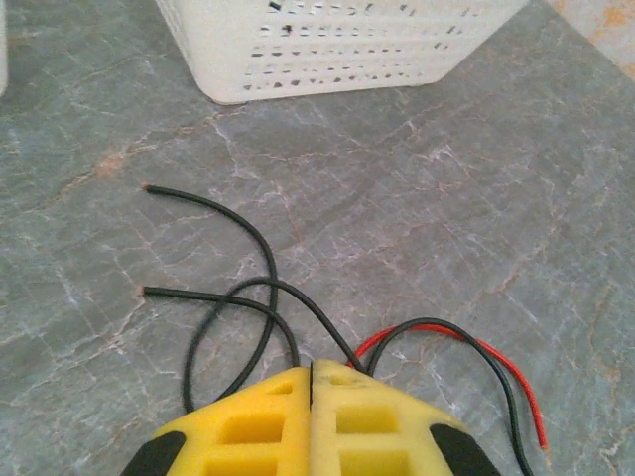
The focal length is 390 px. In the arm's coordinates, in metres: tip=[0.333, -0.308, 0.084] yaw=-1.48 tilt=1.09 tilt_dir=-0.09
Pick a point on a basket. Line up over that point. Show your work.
Basket: pixel (250, 50)
Where the gripper would land: (260, 429)
Gap right in the picture ~ -0.028 m
Gap up in the picture ~ 0.158 m
Picture right, in the arm's axes = (cos(yaw), sin(yaw)) = (cos(-1.48), sin(-1.48)) = (0.091, -0.996)
Picture up, in the arm's axes = (-sin(yaw), cos(yaw)) = (0.996, 0.091)
Move = gap right * picture right + gap up * picture up = -0.028 * (0.091, -0.996) + 0.158 * (0.996, 0.091) = (0.155, 0.042) m
Goal = tip + move = (0.333, -0.308) + (0.155, 0.042) = (0.488, -0.266) m
Length of the move = sqrt(0.155**2 + 0.042**2) = 0.161 m
Lined up before moving (within 0.02 m)? 0.161 >= 0.02, so no
